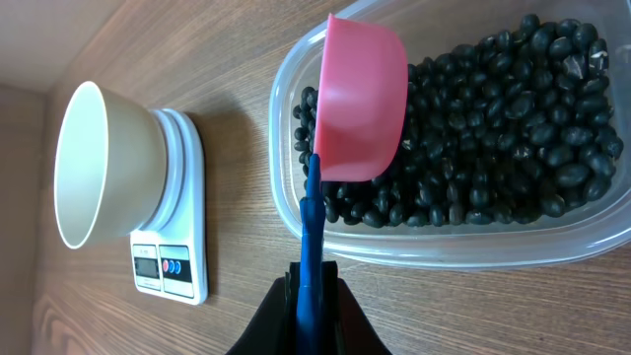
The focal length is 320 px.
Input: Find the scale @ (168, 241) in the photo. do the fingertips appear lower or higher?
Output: lower
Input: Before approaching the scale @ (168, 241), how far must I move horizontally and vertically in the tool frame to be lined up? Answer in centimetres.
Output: left 16.1 centimetres; down 14.0 centimetres
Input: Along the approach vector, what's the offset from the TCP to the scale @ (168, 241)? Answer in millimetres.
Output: about 218 millimetres
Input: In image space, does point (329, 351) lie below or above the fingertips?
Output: below
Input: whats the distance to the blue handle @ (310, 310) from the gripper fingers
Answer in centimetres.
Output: about 2.3 centimetres
